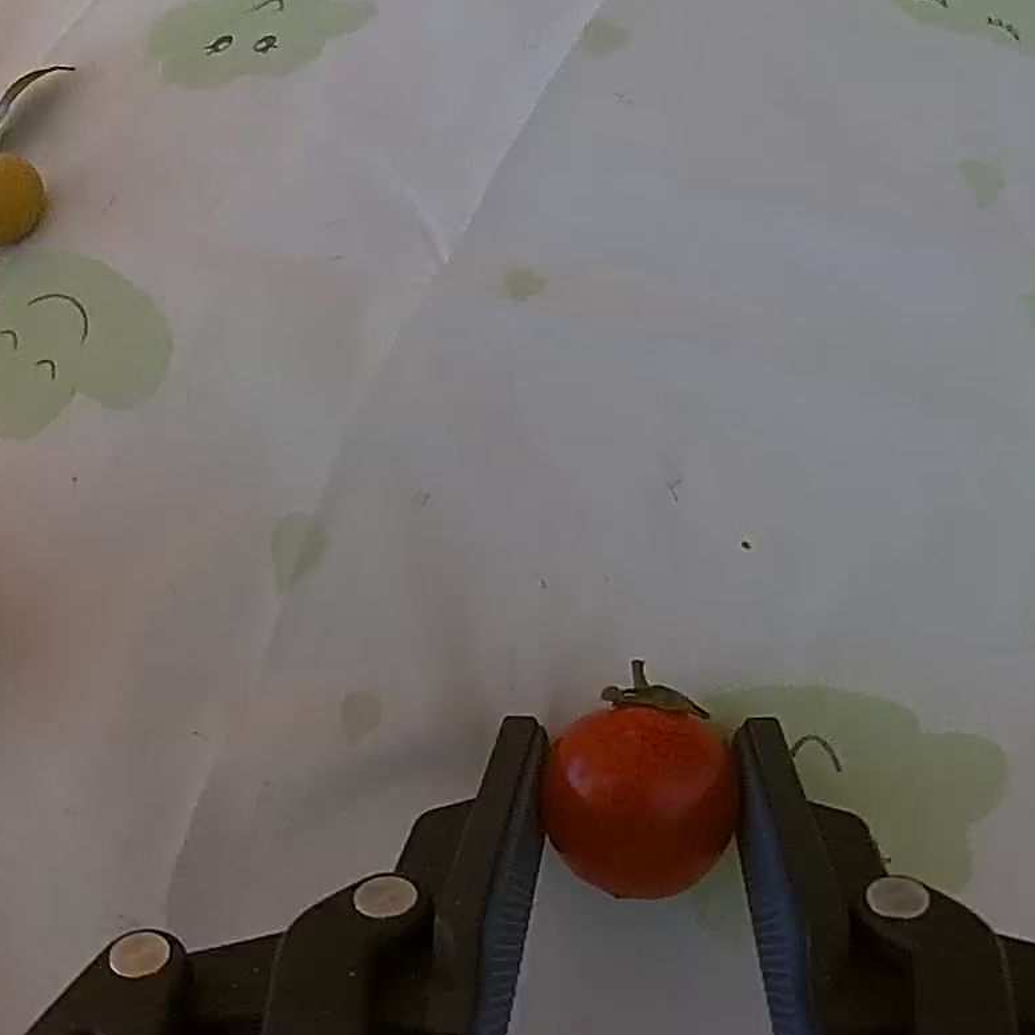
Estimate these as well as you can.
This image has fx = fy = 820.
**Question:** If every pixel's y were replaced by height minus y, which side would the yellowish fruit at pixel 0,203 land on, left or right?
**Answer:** left

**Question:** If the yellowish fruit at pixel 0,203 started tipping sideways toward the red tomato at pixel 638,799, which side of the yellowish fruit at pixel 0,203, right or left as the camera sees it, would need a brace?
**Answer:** right

